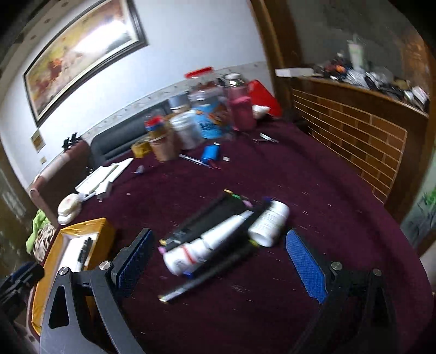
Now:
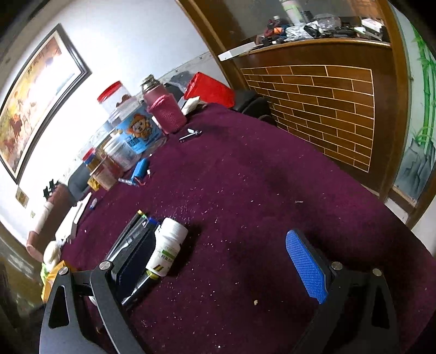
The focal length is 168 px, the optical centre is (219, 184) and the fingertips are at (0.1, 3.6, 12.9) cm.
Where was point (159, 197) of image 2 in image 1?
[245, 185]
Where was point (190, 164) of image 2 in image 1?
[273, 166]
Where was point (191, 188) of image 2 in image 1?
[281, 186]
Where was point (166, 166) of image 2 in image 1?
[245, 160]
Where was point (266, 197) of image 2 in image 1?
[342, 206]
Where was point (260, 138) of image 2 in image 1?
[334, 164]
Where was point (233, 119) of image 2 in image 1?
[307, 141]
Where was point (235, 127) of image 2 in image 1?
[310, 148]
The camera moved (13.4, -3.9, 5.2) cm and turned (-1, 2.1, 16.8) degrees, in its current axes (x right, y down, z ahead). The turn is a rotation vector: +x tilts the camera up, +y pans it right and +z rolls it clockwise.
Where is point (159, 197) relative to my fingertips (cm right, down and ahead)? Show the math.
Same point in image 1: (245, 185)
Lens distortion: small
Corrected for the turn = (245, 185) rotated by (1, -2.1, -16.8) degrees = (238, 175)
Parallax in x = 238 - 159 = 79 px
Pixels from centre = 238 - 219 = 19 px
Depth = (focal length * move right - pixels from centre * move ahead) / parallax = (168 * 13.4 - 19 * 5.2) / 79 = (2251.2 - 98.8) / 79 = 2152.4 / 79 = 27.2 cm
Right of the camera: about -10.1 cm
Down from the camera: about 2.2 cm
Offset = (right, down, depth) - fingertips = (-10.1, 2.2, 27.2) - (0.1, 3.6, 12.9) = (-10.2, -1.4, 14.3) cm
Between the fingers? no
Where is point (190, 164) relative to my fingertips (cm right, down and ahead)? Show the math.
Same point in image 1: (273, 166)
Lens distortion: small
Corrected for the turn = (273, 166) rotated by (1, -2.1, -16.8) degrees = (259, 149)
Parallax in x = 259 - 190 = 69 px
Pixels from centre = 259 - 219 = 40 px
Depth = (focal length * move right - pixels from centre * move ahead) / parallax = (168 * 13.4 - 40 * 5.2) / 69 = (2251.2 - 208) / 69 = 2043.2 / 69 = 29.6 cm
Right of the camera = (x - centre x) * depth / focal length = (190 - 219) * 29.6 / 168 = -5.1 cm
Down from the camera = (y - centre y) * depth / focal length = (164 - 184) * 29.6 / 168 = -3.5 cm
Offset = (right, down, depth) - fingertips = (-5.1, -3.5, 29.6) - (0.1, 3.6, 12.9) = (-5.2, -7.1, 16.7) cm
Between the fingers? no
